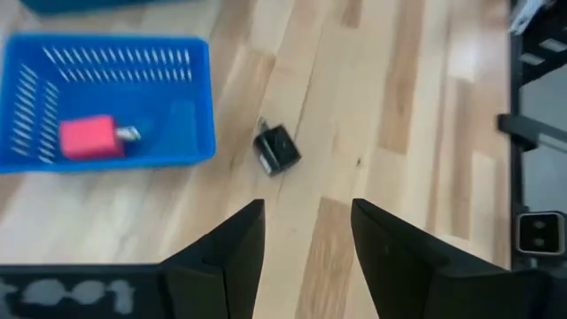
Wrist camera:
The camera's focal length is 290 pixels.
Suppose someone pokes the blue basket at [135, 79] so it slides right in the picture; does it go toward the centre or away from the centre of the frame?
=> Toward the centre.
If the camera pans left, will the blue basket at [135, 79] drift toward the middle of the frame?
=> Yes.
